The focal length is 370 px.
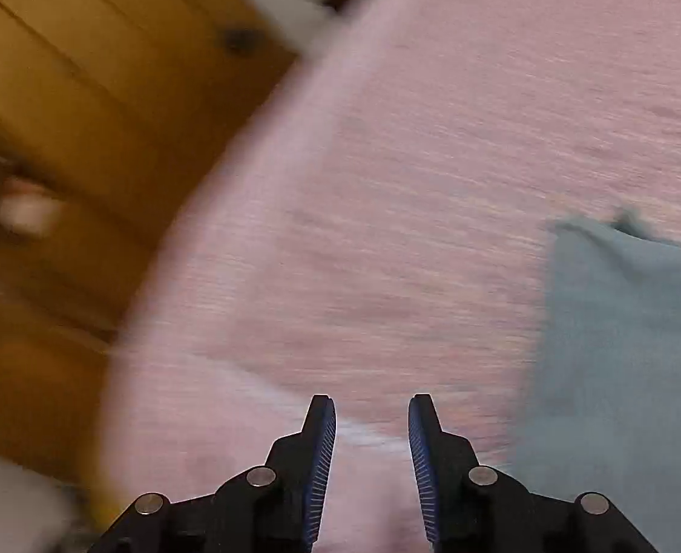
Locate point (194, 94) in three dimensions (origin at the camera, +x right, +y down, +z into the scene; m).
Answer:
(-0.786, -0.972, 1.709)

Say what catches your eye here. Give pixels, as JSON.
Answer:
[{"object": "grey rectangle", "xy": [668, 364]}]

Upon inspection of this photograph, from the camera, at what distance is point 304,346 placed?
259 millimetres

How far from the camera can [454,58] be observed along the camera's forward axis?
0.35 meters

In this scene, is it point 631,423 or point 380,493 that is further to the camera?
point 380,493

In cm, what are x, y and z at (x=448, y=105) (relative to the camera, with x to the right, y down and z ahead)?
(9.5, -15.9, 30.7)

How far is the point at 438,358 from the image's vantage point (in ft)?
0.61

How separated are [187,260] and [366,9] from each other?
2.338ft

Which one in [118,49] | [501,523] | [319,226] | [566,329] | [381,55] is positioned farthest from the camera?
[118,49]

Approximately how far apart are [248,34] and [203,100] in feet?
2.00

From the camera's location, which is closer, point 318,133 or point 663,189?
point 663,189

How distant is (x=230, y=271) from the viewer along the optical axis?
378 millimetres

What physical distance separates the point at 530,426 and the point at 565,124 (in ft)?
0.69

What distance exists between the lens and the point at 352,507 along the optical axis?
189 mm

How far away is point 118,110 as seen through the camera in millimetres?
1391

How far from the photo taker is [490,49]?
0.33 metres

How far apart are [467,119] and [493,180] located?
8.5 cm

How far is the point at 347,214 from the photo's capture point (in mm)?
305
